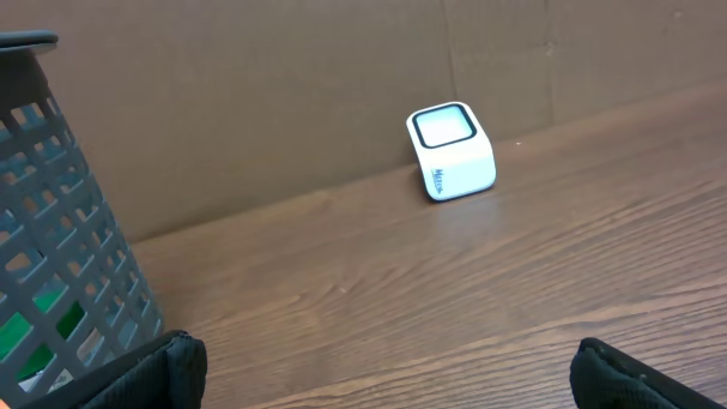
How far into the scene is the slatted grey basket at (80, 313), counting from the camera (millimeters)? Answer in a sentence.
That's 255 millimetres.
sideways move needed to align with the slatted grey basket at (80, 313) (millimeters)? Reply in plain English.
For the slatted grey basket at (80, 313): 201 millimetres to the left.
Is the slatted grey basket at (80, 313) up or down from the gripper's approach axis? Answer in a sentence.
In the tool frame, the vertical direction toward the slatted grey basket at (80, 313) is down.
